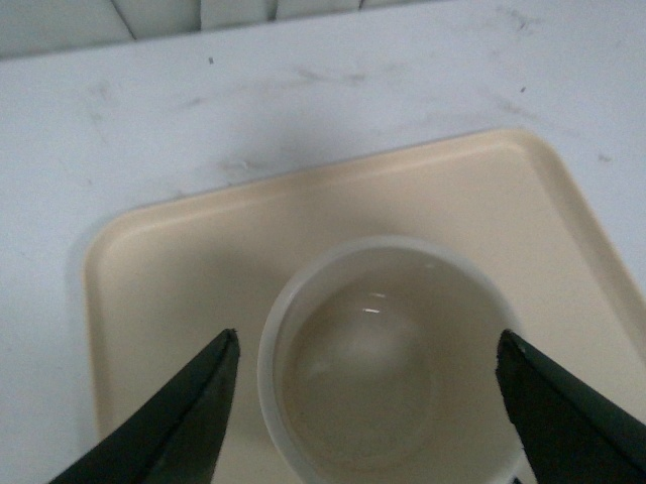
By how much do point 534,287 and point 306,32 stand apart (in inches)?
9.83

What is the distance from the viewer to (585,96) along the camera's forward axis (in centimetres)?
30.5

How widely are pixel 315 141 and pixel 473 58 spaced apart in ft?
0.499

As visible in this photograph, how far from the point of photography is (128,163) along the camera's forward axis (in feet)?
0.835

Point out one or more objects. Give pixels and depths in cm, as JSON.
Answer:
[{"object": "mug", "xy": [389, 368], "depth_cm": 21.1}]

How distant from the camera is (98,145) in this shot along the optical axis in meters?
0.259

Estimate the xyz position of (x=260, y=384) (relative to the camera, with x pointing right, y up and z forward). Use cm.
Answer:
(-2.0, -4.5, 13.1)

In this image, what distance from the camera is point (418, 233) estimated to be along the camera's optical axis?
0.247 metres

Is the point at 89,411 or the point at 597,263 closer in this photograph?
the point at 89,411

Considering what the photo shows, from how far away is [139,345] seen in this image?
210 mm

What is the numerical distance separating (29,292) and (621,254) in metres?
0.351

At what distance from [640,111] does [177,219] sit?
0.343m

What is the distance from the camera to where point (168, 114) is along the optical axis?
0.273m

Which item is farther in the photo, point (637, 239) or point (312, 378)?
point (637, 239)

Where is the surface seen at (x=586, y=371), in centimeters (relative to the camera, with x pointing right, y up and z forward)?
(14.7, -6.9, 22.2)

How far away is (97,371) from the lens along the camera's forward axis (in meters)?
0.202

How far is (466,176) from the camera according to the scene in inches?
10.48

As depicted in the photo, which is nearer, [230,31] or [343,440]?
[343,440]
